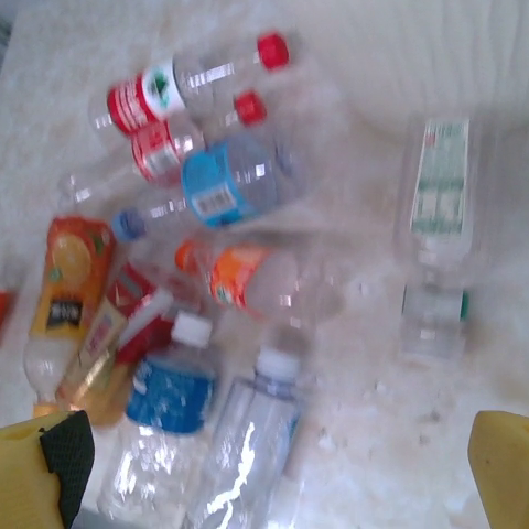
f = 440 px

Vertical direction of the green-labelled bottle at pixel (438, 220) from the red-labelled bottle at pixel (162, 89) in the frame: down
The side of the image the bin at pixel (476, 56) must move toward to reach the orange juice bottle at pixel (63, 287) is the left.
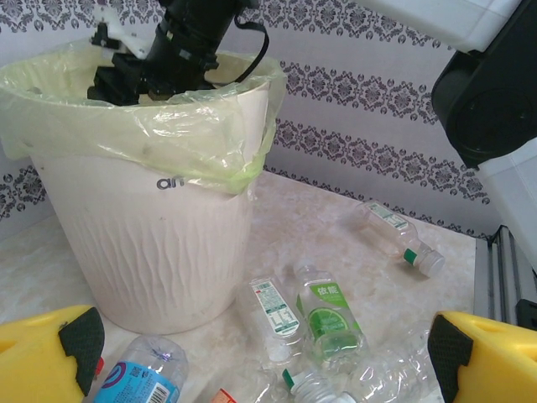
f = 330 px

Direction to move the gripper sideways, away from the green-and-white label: left.
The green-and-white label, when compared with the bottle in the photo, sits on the right.
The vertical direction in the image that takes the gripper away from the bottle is up.
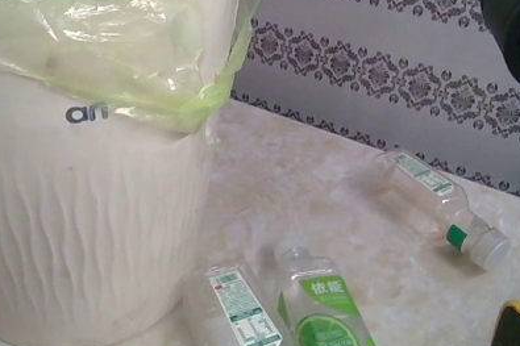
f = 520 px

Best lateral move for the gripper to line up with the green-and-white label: right.
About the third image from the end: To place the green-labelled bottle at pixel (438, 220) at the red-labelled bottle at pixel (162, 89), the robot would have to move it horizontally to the left in the image.
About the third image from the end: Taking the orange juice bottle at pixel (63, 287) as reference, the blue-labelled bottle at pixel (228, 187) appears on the right side in the photo.
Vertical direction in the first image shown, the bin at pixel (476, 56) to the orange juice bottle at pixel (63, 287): down.
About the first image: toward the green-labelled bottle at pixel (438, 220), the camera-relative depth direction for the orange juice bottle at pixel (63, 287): closer
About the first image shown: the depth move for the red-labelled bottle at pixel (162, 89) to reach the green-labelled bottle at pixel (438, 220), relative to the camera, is closer
